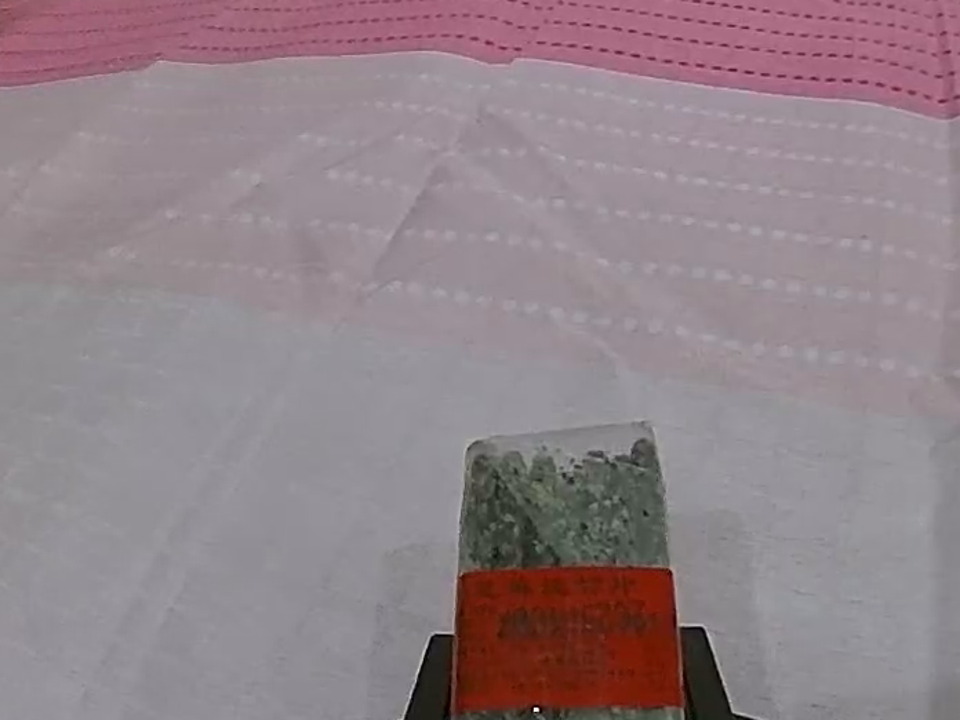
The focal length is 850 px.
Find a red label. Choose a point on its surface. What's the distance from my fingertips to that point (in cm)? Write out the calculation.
Where the fingertips would meet: at (577, 680), depth ~ 12.9 cm
Red label: at (562, 640), depth ~ 9.8 cm
Ahead = object depth - fingertip depth = 9.8 - 12.9 = -3.1 cm
Right of the fingertips ~ -0.2 cm
Down from the fingertips ~ -1.4 cm
Total distance = sqrt(ahead**2 + right**2 + down**2) = sqrt((-3.1)**2 + (-0.2)**2 + (-1.4)**2) = 3.4 cm
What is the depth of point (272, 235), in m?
0.205
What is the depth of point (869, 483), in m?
0.149
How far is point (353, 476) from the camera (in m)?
0.155
